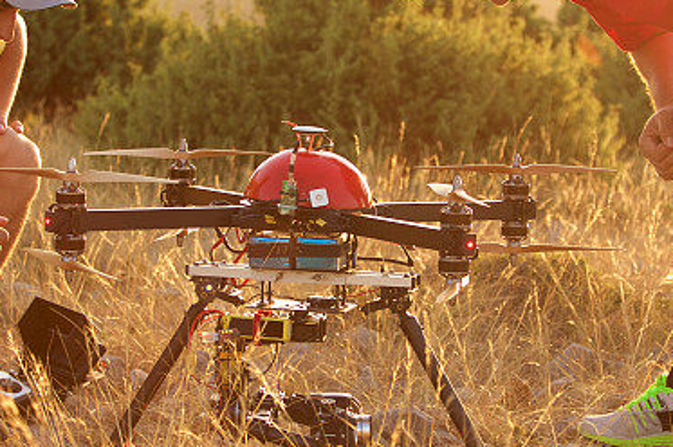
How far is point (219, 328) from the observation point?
320 centimetres

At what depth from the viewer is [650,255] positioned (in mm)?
6099

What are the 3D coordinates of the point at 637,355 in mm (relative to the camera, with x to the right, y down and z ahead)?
(1302, 573, 5197)

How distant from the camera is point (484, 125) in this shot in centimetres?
957

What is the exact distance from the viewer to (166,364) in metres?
3.19

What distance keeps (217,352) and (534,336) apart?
2.42m

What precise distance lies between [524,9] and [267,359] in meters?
9.39

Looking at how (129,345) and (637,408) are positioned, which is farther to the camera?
(129,345)

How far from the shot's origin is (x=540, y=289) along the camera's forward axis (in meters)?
5.83

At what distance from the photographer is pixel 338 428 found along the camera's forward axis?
3.31 meters

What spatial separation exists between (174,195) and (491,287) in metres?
2.62

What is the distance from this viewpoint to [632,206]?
291 inches

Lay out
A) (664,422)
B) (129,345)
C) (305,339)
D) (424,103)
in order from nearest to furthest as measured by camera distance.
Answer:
(305,339)
(664,422)
(129,345)
(424,103)

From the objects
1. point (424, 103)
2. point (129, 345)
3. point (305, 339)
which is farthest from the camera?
point (424, 103)

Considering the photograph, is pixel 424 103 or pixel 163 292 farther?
pixel 424 103

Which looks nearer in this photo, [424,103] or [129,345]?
[129,345]

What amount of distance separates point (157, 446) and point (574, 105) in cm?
693

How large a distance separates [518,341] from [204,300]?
2528 mm

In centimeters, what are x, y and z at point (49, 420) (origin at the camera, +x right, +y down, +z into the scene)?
(-90, 62, 382)

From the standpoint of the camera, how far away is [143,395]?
3.21 m

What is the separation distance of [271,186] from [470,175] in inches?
197

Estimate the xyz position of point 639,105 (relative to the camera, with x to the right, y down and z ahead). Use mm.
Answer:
(3380, -1318, 13360)

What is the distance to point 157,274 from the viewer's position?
5572mm
